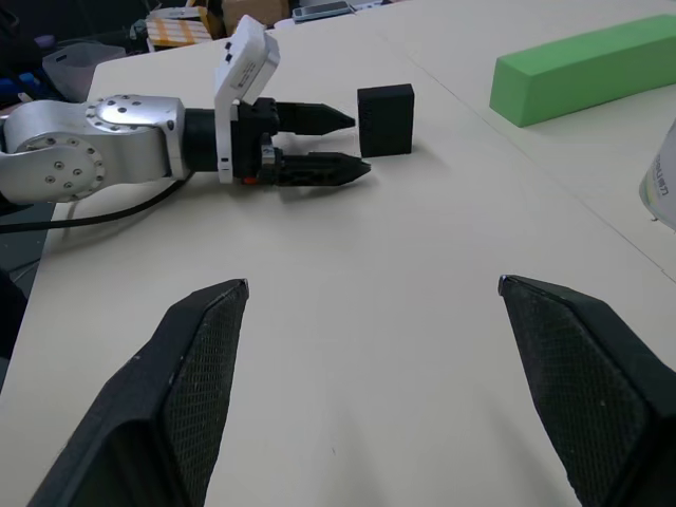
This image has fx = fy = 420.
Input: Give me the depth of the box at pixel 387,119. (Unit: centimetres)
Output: Roughly 33.7 cm from the viewpoint.
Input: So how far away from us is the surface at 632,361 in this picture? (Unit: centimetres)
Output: I'd estimate 6.3 cm.
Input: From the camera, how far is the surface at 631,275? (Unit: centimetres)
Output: 25.1 cm from the camera.
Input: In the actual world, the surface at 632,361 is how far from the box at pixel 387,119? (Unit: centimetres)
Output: Looks like 30.0 cm.
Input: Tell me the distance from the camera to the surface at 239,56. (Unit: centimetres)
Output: 27.1 cm, roughly.
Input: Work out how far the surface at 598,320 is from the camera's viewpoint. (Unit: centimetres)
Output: Estimated at 7.2 cm.
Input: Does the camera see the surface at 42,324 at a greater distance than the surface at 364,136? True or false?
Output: False.
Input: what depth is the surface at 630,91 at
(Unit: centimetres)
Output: Somewhere near 38.4 cm.
